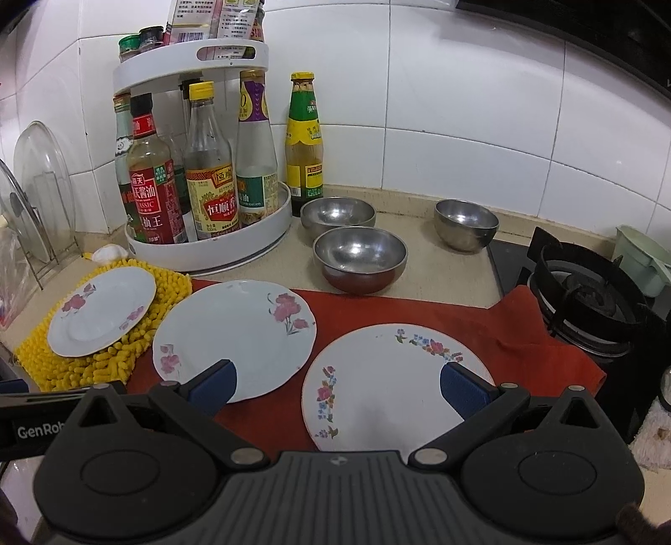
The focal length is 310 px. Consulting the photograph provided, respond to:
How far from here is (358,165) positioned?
1.835 ft

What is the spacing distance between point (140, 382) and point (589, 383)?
444 millimetres

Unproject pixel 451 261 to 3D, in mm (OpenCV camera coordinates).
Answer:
(174, -48, 455)

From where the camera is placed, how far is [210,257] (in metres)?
0.40

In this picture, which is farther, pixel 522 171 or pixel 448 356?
pixel 522 171

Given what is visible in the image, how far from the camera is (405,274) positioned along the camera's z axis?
423 mm

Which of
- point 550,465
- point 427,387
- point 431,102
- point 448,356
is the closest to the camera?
point 550,465

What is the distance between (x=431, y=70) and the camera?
1.373 ft

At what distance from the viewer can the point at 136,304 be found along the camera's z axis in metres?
0.32

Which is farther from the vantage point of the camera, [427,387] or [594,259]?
[594,259]

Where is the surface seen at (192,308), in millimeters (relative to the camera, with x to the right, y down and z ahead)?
(-167, 19, 334)

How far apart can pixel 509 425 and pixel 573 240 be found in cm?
63.5

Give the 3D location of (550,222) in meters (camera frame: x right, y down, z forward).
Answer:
(0.425, -0.140, 0.511)

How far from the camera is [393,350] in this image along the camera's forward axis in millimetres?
299

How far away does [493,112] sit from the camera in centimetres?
43.2

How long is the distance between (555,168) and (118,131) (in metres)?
0.74

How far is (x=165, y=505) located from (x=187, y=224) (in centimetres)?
50.3

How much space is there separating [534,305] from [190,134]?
450 millimetres

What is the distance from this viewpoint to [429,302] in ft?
1.21

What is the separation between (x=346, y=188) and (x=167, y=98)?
17.08 inches

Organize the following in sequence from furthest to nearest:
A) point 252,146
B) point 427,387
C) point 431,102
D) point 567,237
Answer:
point 567,237 → point 431,102 → point 252,146 → point 427,387

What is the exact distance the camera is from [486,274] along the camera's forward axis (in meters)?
0.43
